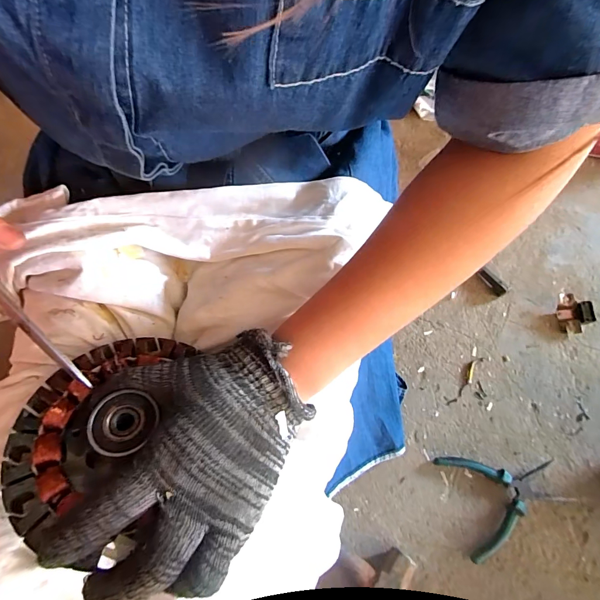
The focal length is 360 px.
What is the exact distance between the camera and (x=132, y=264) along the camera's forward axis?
0.297 metres

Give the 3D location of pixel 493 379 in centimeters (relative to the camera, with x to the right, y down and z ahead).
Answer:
(32.0, 13.1, 60.5)

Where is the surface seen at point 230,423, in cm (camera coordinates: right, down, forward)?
(-4.0, 7.0, 20.8)

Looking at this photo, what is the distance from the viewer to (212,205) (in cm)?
29.9

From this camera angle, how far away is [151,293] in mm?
300

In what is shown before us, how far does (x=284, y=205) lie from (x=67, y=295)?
0.607 feet

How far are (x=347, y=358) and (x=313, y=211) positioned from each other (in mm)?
133

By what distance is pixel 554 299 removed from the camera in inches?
26.29

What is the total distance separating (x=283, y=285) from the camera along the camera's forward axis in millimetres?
282

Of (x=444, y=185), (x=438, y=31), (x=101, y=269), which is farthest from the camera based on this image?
(x=101, y=269)

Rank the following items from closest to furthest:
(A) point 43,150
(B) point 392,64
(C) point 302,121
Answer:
(B) point 392,64, (C) point 302,121, (A) point 43,150

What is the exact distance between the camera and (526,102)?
6.77 inches

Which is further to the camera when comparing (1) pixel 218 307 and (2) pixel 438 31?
(1) pixel 218 307

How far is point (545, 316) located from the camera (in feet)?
2.159

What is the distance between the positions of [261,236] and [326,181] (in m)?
0.075

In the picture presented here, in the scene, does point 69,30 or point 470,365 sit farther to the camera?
point 470,365

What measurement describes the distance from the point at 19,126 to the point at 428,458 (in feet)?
4.370

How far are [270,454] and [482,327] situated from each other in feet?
1.817

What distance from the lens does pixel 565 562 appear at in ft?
1.577

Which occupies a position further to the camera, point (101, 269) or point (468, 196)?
point (101, 269)

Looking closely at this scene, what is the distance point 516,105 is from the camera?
17.5 cm

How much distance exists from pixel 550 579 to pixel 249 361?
538mm

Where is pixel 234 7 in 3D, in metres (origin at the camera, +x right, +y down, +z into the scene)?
(-0.024, -0.108, 0.135)
